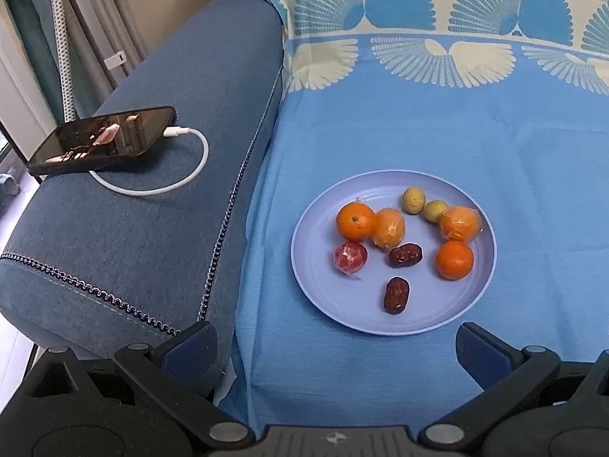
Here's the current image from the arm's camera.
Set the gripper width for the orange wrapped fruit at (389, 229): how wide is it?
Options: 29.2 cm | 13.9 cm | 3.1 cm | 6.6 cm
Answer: 3.1 cm
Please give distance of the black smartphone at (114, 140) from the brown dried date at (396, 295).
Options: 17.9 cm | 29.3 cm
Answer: 29.3 cm
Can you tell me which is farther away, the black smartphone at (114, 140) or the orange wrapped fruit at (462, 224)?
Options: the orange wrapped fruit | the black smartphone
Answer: the orange wrapped fruit
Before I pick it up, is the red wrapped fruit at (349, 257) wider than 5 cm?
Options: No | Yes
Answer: No
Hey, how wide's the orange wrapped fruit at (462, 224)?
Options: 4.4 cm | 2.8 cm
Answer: 4.4 cm
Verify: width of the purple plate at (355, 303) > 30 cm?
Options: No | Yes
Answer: No
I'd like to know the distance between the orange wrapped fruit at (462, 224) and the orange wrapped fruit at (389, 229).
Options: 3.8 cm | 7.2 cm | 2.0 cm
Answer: 7.2 cm
